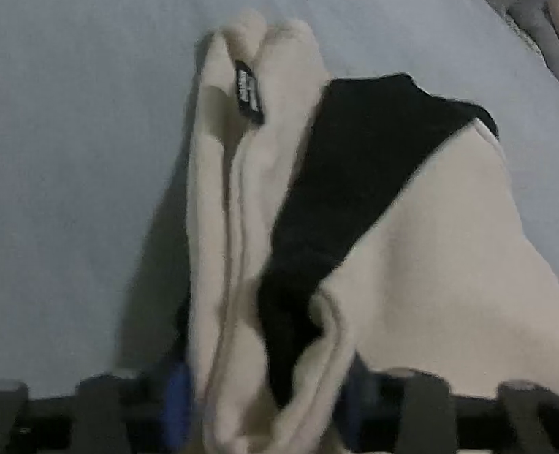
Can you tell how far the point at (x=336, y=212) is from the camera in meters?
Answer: 0.174 m.
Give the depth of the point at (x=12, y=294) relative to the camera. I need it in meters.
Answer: 0.131 m.
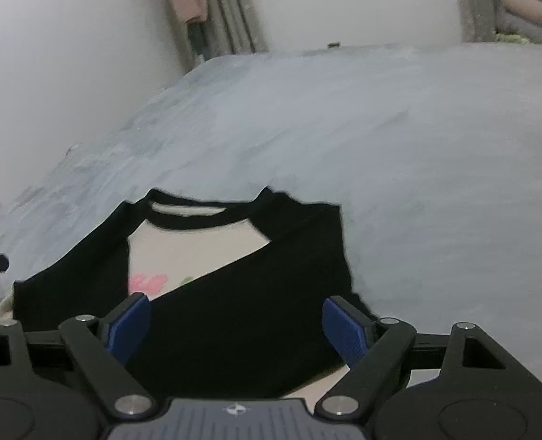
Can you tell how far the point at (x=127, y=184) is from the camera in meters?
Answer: 0.532 m.
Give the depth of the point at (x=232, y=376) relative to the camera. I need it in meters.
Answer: 0.209 m.
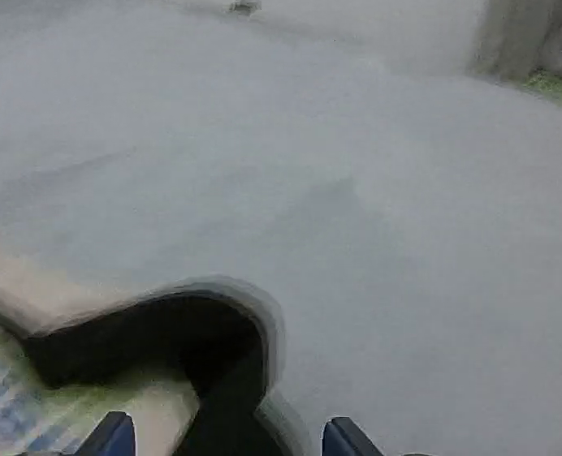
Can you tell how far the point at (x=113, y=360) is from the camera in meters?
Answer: 0.266 m.
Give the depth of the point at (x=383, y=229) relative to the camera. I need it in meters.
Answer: 0.488 m.
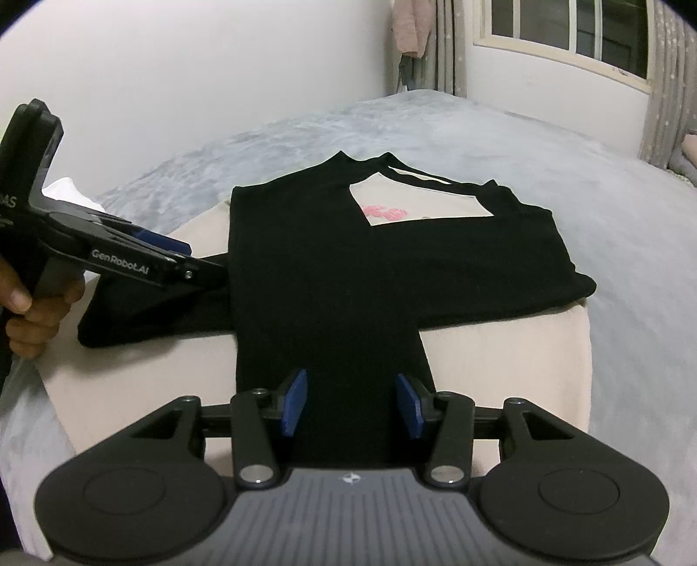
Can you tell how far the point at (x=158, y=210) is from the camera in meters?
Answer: 0.353 m.
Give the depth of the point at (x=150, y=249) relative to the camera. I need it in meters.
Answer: 0.172 m.
